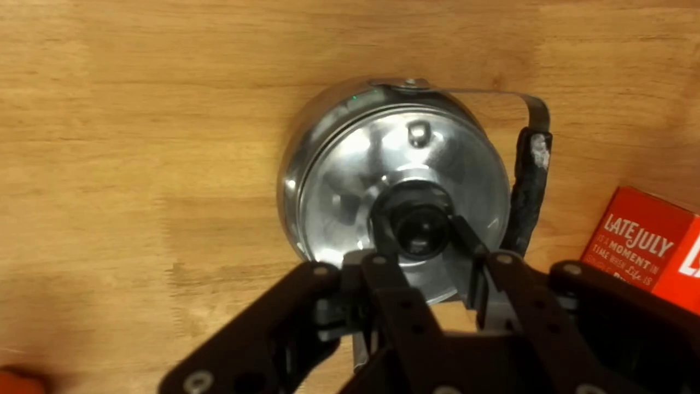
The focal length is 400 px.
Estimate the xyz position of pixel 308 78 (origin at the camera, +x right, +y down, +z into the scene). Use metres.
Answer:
(-0.024, -0.069, 0.230)

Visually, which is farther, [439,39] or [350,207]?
[439,39]

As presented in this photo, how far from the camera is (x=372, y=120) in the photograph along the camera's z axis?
0.546ft

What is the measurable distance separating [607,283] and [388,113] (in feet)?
0.321

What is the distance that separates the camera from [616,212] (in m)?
0.272

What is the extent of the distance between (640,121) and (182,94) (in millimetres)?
287

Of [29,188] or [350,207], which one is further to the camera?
[29,188]

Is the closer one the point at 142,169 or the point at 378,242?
the point at 378,242

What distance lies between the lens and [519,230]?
7.87 inches

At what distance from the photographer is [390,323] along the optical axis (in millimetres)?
90

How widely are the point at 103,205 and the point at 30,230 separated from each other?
4.5 centimetres

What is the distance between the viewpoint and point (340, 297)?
11.7 cm

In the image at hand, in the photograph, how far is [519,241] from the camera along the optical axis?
0.662 feet

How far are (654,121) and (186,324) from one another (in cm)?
34.2

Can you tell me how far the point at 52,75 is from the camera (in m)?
0.210

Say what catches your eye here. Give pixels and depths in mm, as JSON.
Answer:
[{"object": "silvery lid", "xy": [350, 180], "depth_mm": 173}, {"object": "dark grip", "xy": [530, 186], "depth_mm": 194}]

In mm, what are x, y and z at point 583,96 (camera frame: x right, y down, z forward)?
(147, -65, 254)

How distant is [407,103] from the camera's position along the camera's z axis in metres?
0.167
